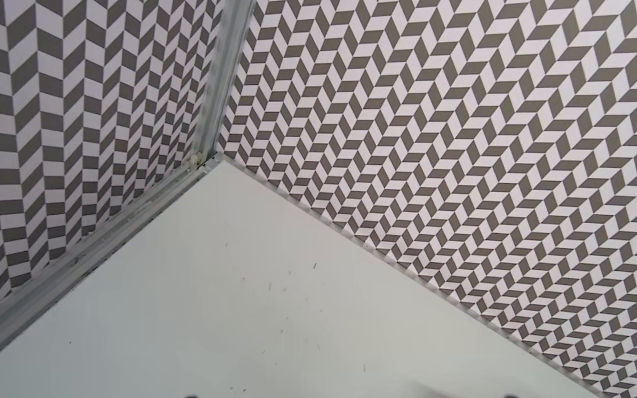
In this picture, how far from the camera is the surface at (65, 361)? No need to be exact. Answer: From where the picture was taken, the surface at (65, 361) is about 41 cm away.
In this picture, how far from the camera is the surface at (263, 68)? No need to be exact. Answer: From where the picture was taken, the surface at (263, 68) is about 63 cm away.
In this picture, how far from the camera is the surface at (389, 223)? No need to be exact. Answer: From where the picture was taken, the surface at (389, 223) is about 69 cm away.
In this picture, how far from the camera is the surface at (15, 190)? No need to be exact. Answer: From where the picture was taken, the surface at (15, 190) is about 40 cm away.
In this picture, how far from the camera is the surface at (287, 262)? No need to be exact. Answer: From where the picture was taken, the surface at (287, 262) is about 61 cm away.
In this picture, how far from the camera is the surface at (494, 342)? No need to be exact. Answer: From where the picture was taken, the surface at (494, 342) is about 69 cm away.
